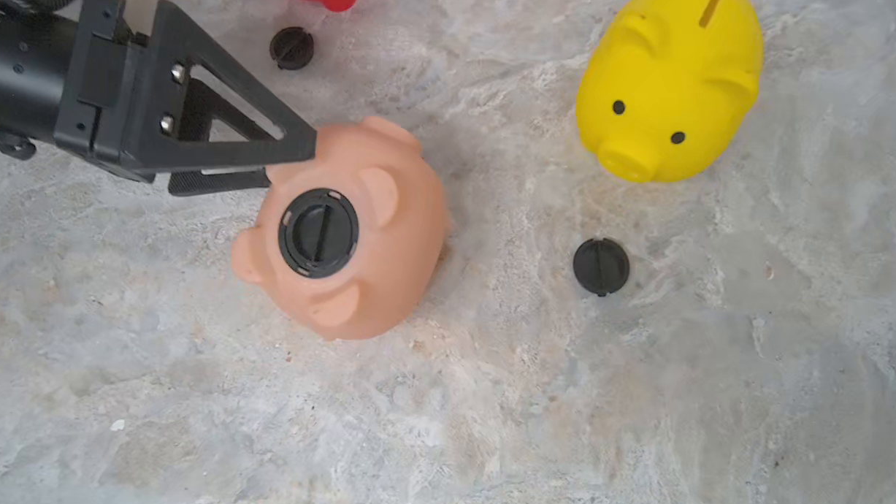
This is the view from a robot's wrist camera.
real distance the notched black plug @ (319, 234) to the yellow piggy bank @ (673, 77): 20.6 centimetres
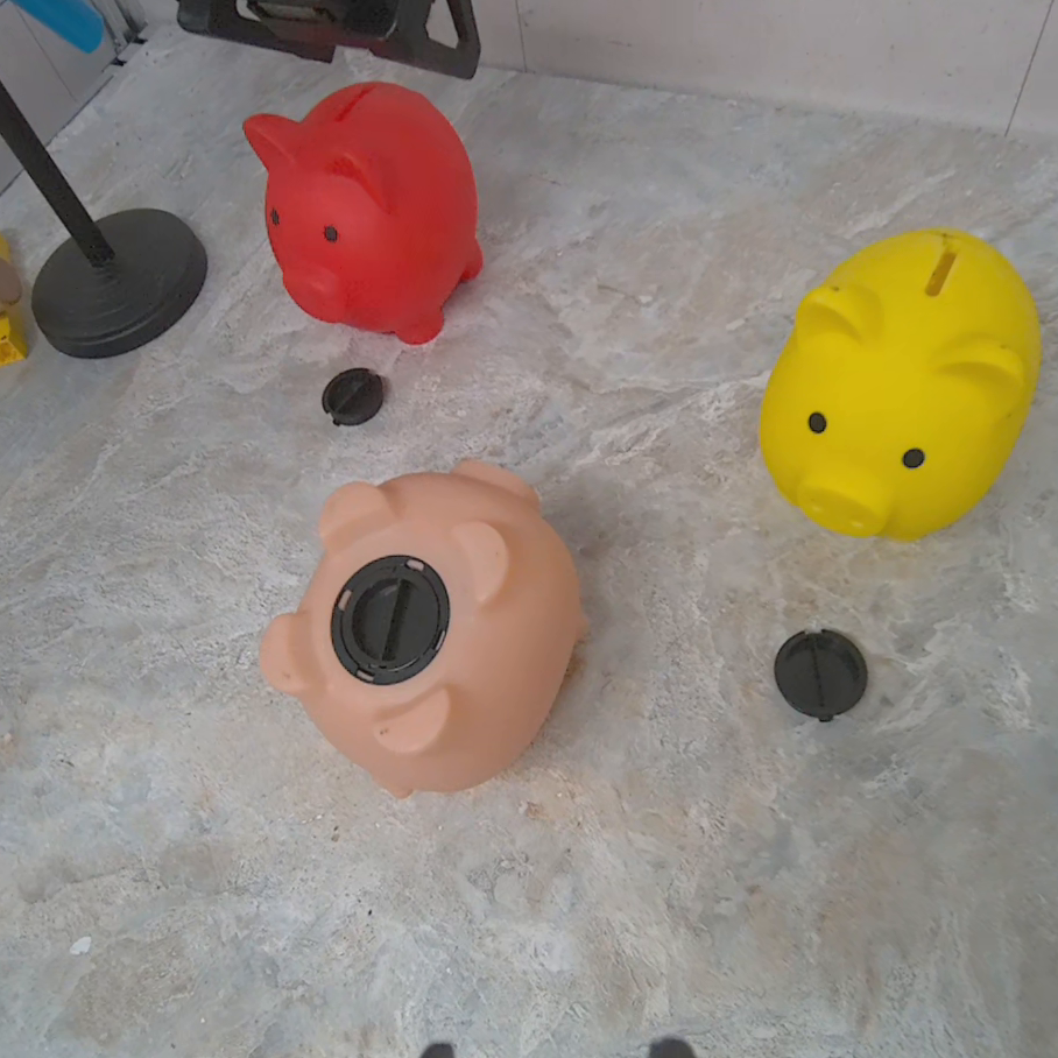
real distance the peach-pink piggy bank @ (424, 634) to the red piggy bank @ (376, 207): 23.2 centimetres
